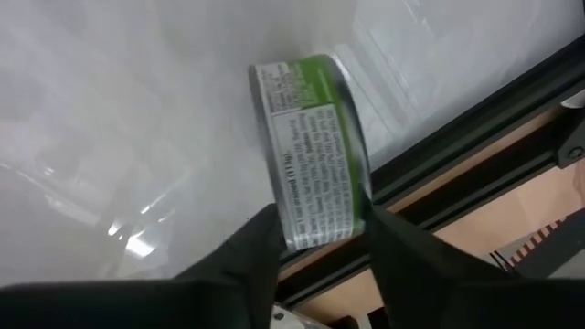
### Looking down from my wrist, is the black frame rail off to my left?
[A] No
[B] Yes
A

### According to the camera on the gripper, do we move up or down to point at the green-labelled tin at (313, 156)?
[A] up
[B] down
A

